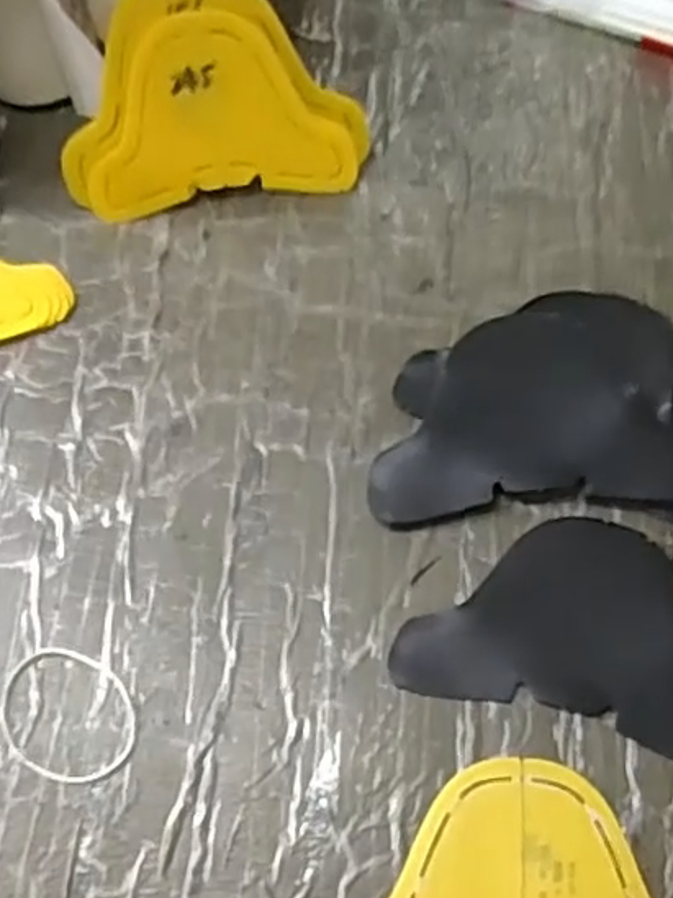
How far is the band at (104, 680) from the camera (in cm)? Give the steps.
Endpoints: (0, 716), (138, 716)
Physical span ≈ 5.6 cm
Span in pixels = 138 - 0 = 138 px
Focal length ≈ 950 px
Depth = focal length × physical span / span in pixels = 950 × 5.6 / 138 = 38.6 cm
